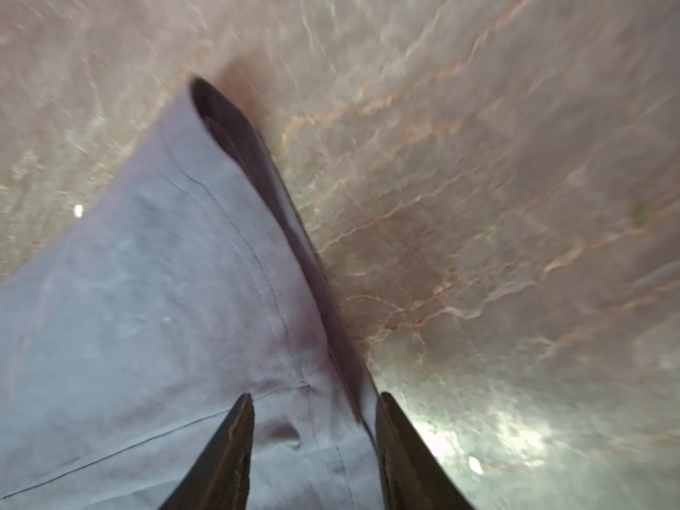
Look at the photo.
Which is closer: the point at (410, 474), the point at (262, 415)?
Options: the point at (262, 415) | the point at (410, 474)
the point at (410, 474)
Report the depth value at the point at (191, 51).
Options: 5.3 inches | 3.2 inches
5.3 inches
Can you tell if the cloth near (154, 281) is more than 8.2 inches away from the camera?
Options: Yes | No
No
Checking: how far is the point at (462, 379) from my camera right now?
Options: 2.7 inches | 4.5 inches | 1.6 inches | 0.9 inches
4.5 inches
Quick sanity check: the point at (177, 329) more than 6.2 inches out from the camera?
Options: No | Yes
No
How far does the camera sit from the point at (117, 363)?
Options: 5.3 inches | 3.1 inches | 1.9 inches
5.3 inches
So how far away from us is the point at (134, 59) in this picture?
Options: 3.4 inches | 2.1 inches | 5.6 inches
5.6 inches
